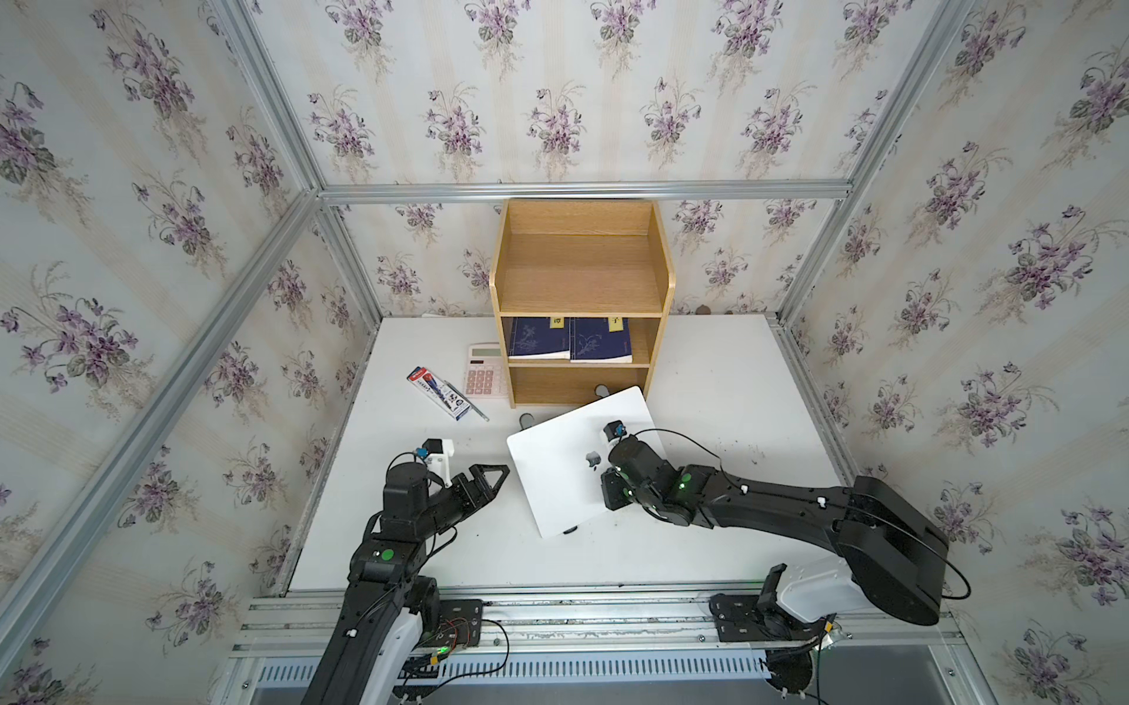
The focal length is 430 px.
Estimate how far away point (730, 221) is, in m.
1.071
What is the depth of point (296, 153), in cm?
86.9
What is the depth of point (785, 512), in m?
0.503
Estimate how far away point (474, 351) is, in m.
1.105
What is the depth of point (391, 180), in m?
0.971
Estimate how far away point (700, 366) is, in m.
1.117
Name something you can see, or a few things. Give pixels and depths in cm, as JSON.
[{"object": "aluminium base rail", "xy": [533, 638], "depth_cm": 73.3}, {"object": "aluminium frame profile", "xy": [318, 196], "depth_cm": 94.1}, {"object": "black laptop stand", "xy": [526, 420], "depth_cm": 87.0}, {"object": "wooden shelf unit", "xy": [583, 289], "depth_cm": 83.5}, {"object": "pink calculator", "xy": [485, 378], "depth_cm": 106.7}]
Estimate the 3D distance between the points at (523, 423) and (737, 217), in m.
0.724
